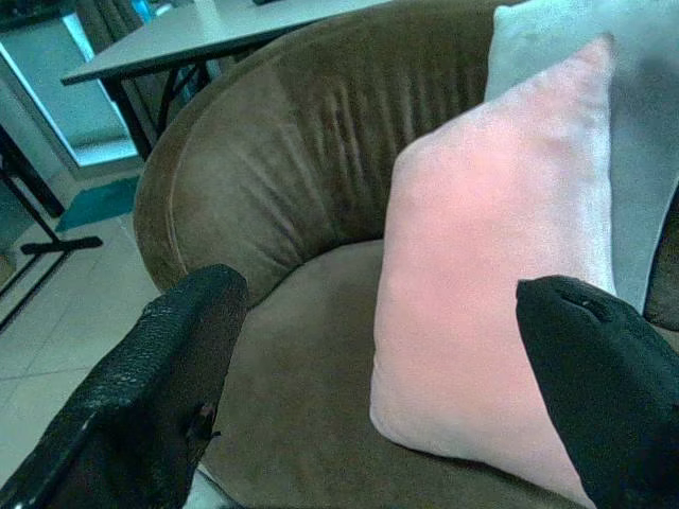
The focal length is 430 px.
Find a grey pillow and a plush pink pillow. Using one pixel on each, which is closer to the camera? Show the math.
Grey pillow: at (538, 32), depth ≈ 48.6 cm
Plush pink pillow: at (501, 198), depth ≈ 41.0 cm
Depths: 41.0 < 48.6
Closer: plush pink pillow
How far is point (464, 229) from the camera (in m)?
0.425
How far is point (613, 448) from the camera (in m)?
0.070
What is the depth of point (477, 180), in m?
0.425
